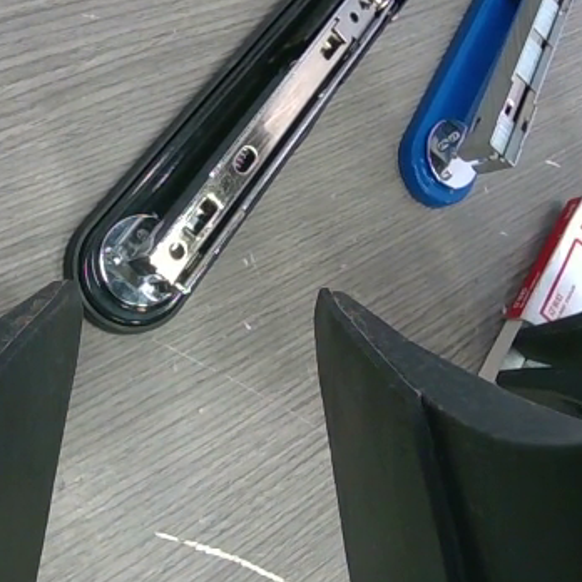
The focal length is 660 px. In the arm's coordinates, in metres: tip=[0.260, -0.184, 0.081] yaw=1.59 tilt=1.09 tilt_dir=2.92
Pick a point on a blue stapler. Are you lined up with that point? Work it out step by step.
Blue stapler: at (469, 127)
Spot straight below the gripper: (117, 305)
Offset right in the picture ≈ 0.137 m
Offset up in the picture ≈ 0.071 m
Picture right, in the arm's axes = (cos(yaw), sin(yaw)) = (cos(1.59), sin(1.59)) = (-0.019, 1.000)
Picture up, in the arm's axes = (-sin(yaw), cos(yaw)) = (-1.000, -0.019)
Move = offset right × picture right + offset up × picture up = 0.137 × (-0.019, 1.000) + 0.071 × (-1.000, -0.019) = (-0.074, 0.136) m
New position = tip + move = (0.260, -0.184) + (-0.074, 0.136) = (0.186, -0.048) m
Length of the move = √((-0.074)² + 0.136²) = 0.155 m
Lined up (within 0.02 m)? 0.155 ≥ 0.02, so no
